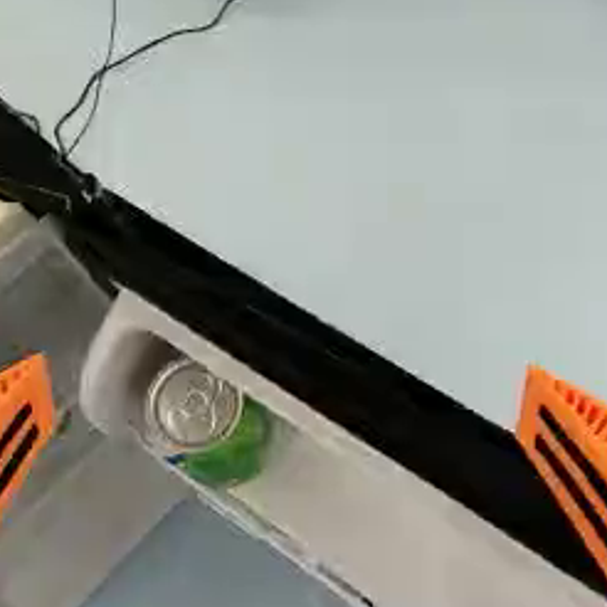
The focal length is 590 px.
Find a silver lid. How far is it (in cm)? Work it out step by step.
Position in the image: (196, 408)
Edge pixels: (154, 385), (230, 431)
Apparent span = √((230 - 154)² + (431 - 385)²) = 89 px
Real span ≈ 5.0 cm
Distance from the camera = focal length · real span / apparent span = 590 · 5.0 / 89 = 33.1 cm
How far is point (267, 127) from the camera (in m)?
1.368
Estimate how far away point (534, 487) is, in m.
0.242
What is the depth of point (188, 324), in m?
0.304
